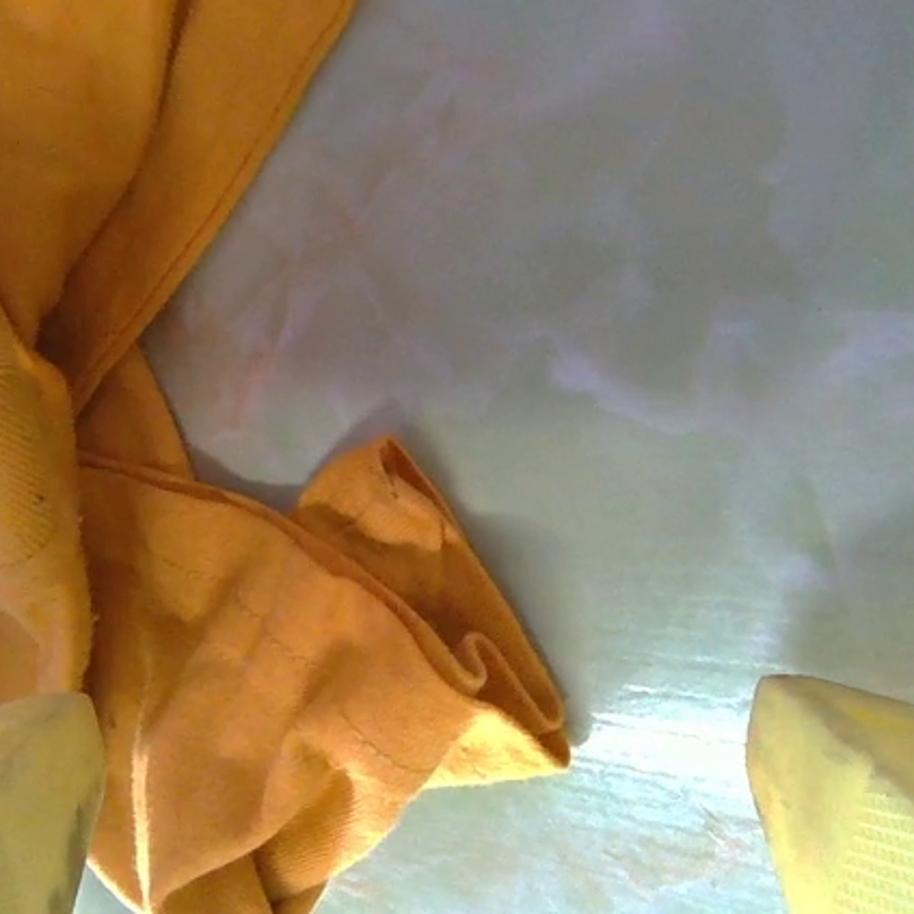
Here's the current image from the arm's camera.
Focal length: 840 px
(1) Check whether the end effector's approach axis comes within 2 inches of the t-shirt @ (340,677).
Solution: yes
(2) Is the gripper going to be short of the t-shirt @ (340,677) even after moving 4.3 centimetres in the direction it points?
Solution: no
